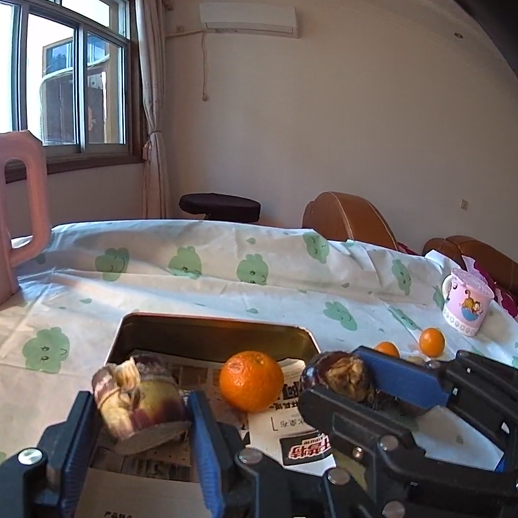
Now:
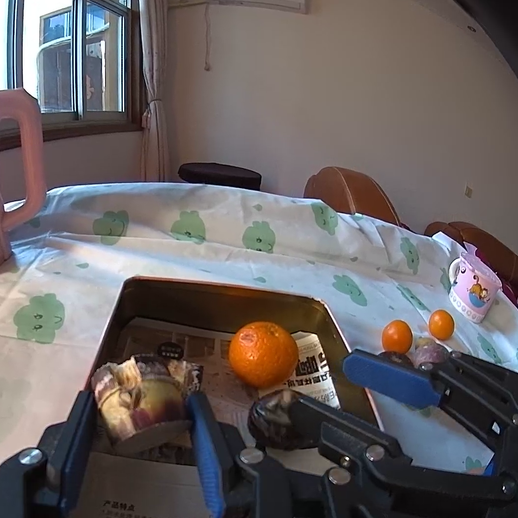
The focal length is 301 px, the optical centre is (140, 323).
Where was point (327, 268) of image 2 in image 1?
[318, 296]
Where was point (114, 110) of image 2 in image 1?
[115, 143]
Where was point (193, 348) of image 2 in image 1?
[187, 377]
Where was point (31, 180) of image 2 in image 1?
[37, 219]
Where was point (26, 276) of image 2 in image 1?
[33, 310]
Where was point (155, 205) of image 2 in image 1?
[154, 242]
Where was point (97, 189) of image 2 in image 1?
[99, 227]
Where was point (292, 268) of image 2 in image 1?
[284, 298]
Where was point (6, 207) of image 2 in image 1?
[13, 243]
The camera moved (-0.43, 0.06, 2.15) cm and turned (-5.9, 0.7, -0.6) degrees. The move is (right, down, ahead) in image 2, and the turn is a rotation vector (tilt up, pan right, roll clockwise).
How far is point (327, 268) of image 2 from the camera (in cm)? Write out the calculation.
Same point in image 1: (318, 296)
Lens distortion: too large to triangulate
Depth by eye ~ 33.0 cm
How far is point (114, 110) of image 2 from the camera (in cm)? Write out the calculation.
Same point in image 1: (115, 143)
Lens distortion: too large to triangulate
Depth by eye ~ 176.2 cm
